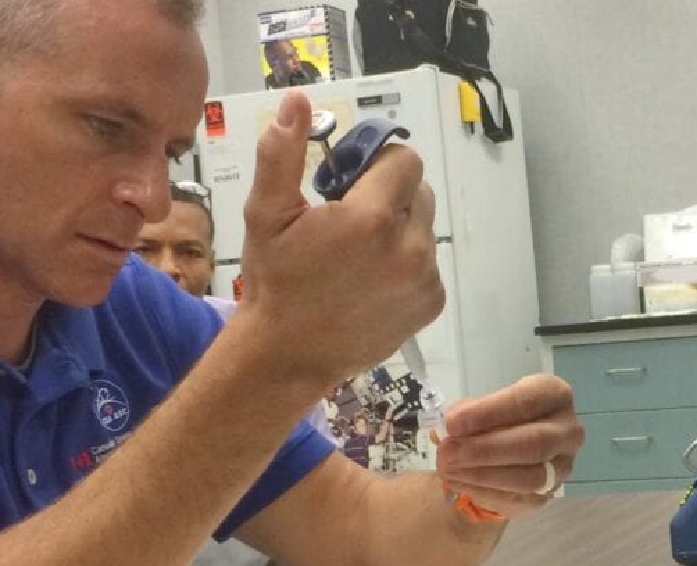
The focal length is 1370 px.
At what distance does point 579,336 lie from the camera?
3.82 metres

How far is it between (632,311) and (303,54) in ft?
4.13

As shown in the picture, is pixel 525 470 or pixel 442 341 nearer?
pixel 525 470

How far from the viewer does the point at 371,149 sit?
797mm

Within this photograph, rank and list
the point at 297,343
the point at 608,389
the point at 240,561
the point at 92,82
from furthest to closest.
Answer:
the point at 608,389 > the point at 240,561 > the point at 92,82 > the point at 297,343

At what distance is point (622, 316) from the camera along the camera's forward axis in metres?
3.88

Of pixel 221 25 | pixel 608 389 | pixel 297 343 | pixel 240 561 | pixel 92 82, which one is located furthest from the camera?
pixel 221 25

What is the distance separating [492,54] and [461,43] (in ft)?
1.48

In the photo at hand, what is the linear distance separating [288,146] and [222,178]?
11.1 feet

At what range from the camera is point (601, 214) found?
444 centimetres

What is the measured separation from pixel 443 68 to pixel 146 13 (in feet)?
9.98

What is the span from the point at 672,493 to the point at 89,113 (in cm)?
103

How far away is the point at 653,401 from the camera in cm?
370

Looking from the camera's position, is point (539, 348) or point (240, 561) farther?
point (539, 348)

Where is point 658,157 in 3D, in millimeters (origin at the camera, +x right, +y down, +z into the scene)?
(986, -399, 4341)

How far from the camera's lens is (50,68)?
1.08m

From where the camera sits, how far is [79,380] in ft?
3.94

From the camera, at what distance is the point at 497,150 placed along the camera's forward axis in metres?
4.22

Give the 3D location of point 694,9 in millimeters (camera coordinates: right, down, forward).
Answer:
(1080, -855, 4271)

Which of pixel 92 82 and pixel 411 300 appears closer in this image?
pixel 411 300

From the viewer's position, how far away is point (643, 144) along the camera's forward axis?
14.3 feet

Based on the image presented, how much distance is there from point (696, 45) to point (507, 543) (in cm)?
311

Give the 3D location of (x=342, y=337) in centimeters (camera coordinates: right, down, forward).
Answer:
(0, 3, 77)
